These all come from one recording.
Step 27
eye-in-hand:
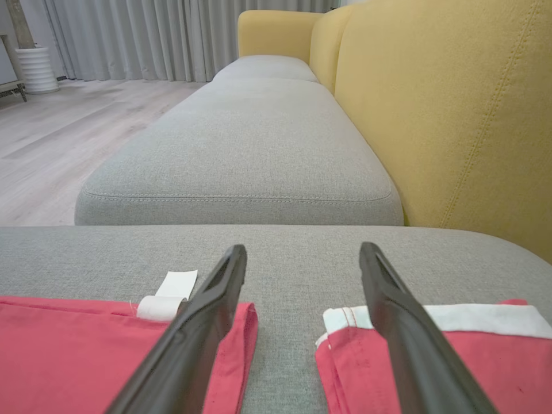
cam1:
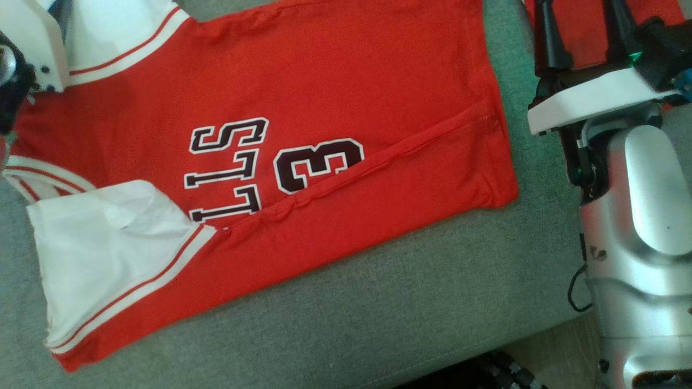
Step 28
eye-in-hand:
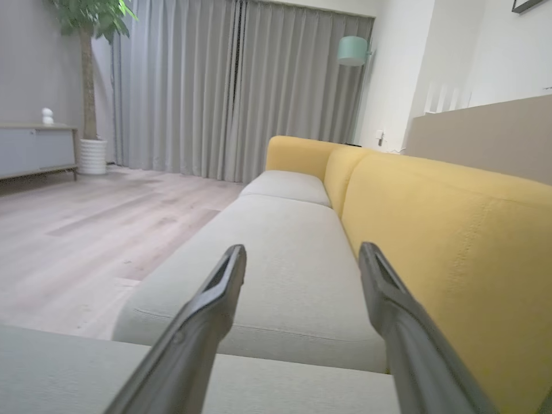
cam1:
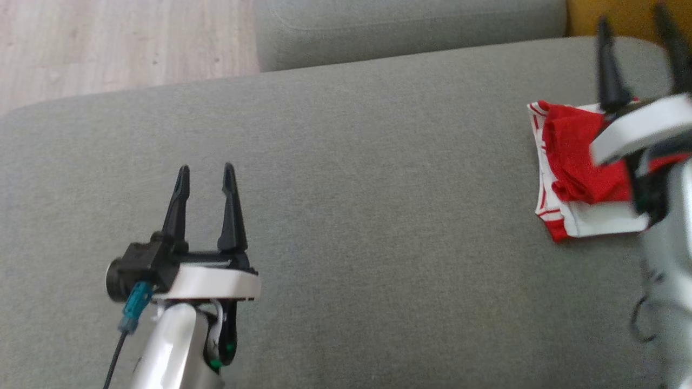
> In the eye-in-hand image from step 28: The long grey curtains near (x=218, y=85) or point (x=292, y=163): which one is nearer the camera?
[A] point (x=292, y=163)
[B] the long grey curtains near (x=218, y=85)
[A] point (x=292, y=163)
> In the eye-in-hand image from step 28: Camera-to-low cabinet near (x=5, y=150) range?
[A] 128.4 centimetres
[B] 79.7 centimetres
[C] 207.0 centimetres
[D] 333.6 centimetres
[C] 207.0 centimetres
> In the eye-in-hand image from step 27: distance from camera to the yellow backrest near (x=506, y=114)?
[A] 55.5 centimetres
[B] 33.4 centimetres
[B] 33.4 centimetres
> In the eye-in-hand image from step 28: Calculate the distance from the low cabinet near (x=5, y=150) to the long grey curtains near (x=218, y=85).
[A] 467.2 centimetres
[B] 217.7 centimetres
[B] 217.7 centimetres
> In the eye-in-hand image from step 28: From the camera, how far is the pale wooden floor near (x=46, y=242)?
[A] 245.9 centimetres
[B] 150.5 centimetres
[B] 150.5 centimetres
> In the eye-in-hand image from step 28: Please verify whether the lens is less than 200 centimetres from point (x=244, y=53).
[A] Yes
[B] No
[B] No
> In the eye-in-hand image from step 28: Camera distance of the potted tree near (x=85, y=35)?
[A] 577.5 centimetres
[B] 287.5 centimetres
[B] 287.5 centimetres
